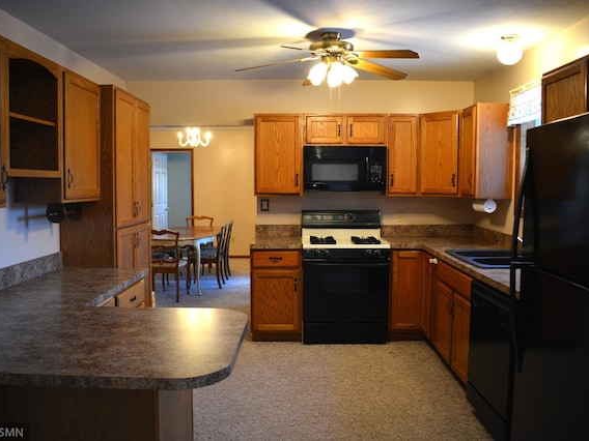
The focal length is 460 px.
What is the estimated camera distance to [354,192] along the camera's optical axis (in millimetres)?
4474

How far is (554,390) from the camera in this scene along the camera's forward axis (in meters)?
1.85

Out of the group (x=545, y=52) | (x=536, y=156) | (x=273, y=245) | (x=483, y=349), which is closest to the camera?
(x=536, y=156)

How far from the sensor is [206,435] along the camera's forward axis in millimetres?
2558

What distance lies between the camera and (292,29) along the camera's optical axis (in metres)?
3.00

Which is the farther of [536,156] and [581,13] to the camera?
[581,13]

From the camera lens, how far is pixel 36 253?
9.59 feet

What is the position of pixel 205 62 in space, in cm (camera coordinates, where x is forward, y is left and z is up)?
(381, 73, 130)

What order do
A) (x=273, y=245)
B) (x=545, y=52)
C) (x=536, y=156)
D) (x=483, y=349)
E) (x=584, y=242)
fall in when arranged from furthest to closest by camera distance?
(x=273, y=245) → (x=545, y=52) → (x=483, y=349) → (x=536, y=156) → (x=584, y=242)

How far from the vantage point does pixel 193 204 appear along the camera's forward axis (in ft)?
27.4

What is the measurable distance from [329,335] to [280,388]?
0.91m

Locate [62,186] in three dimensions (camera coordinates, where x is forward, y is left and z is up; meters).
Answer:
(2.68, 1.34, 0.19)

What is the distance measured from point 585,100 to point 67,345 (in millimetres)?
2393

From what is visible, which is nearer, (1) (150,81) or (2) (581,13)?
(2) (581,13)

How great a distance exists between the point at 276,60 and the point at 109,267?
6.73ft

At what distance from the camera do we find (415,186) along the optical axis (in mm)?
4276

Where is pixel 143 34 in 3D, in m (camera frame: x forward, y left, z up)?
(3.11, 1.01, 1.25)

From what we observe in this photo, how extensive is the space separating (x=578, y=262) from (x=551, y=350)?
0.41 m

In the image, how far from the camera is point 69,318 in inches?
77.4

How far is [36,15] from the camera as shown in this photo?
8.90 ft

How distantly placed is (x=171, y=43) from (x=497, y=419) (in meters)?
3.15

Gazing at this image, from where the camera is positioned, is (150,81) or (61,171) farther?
(150,81)

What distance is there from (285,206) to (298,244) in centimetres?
68
